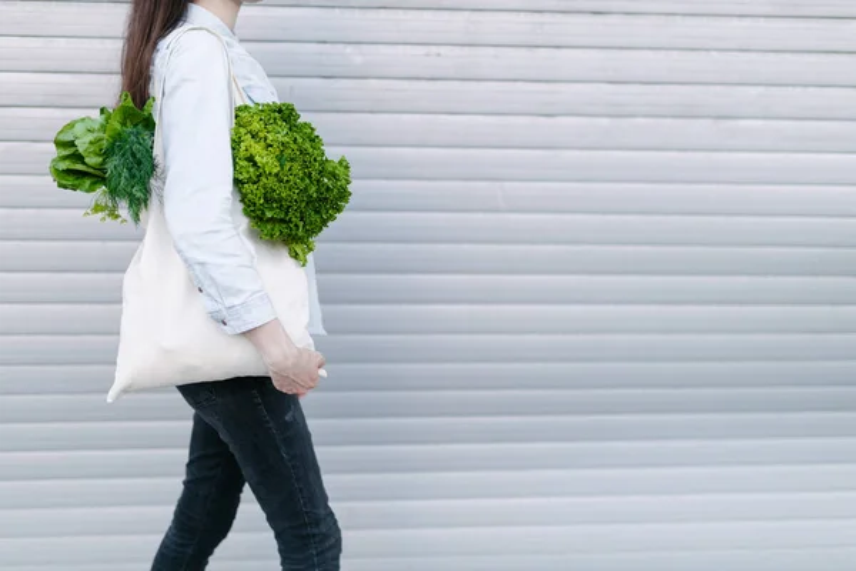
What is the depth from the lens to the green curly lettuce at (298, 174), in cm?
182.2
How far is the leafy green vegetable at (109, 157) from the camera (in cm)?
189.0
